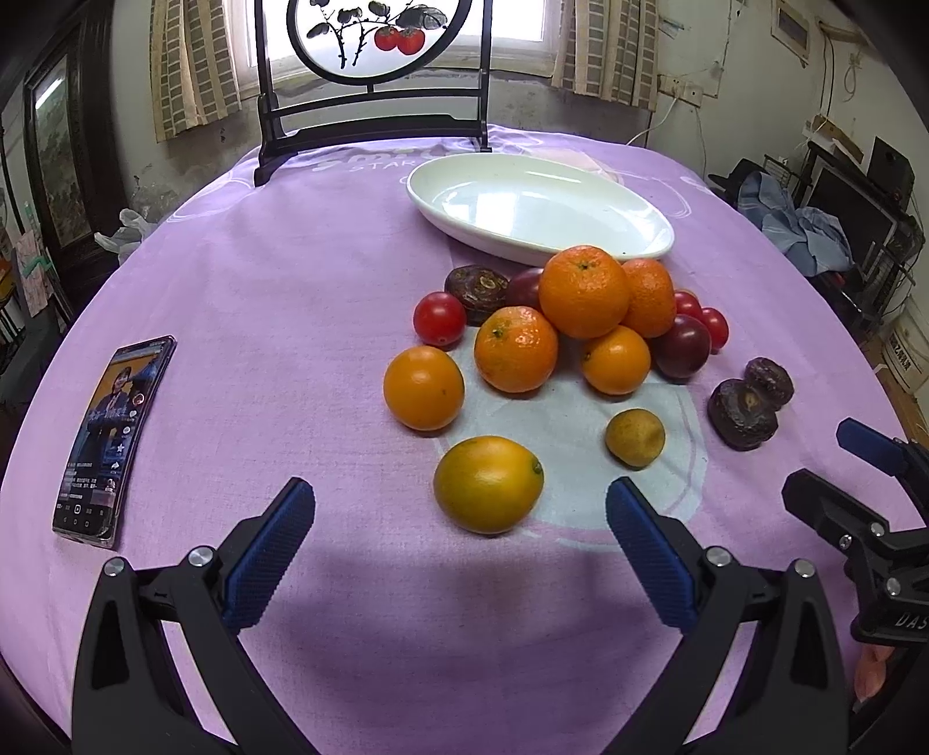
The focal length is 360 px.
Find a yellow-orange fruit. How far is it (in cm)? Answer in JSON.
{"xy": [487, 484], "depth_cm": 11.6}
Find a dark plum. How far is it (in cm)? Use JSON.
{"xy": [682, 346], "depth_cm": 17.4}
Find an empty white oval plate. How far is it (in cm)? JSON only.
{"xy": [540, 203], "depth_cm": 33.3}
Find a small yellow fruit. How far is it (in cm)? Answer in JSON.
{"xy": [634, 435], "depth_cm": 14.5}
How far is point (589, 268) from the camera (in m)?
0.148
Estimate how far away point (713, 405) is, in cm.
16.8
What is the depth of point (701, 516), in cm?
13.7
